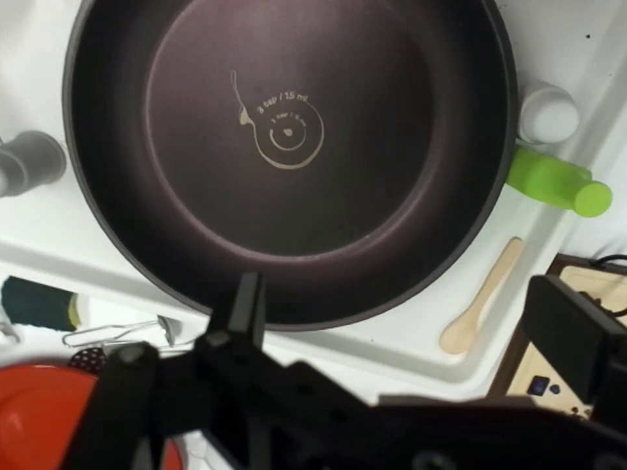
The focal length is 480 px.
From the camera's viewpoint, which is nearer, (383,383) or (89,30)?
(89,30)

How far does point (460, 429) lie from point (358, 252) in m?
0.33

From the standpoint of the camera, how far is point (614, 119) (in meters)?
0.36

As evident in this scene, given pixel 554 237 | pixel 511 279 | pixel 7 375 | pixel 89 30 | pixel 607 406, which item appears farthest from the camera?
pixel 7 375

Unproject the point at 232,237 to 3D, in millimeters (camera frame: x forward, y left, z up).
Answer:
(424, 72, -2)

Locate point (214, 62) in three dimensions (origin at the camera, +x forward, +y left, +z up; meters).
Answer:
(0.364, 0.076, 0.131)

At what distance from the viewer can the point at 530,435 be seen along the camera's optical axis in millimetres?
90

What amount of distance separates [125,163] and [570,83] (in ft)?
1.15

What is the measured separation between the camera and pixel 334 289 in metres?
0.41

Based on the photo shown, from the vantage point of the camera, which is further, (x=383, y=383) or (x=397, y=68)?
(x=383, y=383)

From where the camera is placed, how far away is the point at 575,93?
371 millimetres

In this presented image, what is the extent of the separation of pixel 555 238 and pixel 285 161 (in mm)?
227

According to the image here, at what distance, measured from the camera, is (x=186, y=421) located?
0.11 m

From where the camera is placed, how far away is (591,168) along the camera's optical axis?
14.68 inches

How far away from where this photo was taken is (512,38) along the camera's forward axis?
35.7 cm

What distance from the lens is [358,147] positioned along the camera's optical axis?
0.39m

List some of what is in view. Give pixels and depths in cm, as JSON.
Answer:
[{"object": "small white-capped container", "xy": [549, 118], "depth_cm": 31.1}, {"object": "wooden spoon", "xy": [480, 303], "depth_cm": 44.2}, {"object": "green bottle", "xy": [554, 182], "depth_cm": 30.3}]

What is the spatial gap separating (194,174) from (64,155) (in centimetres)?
11.2
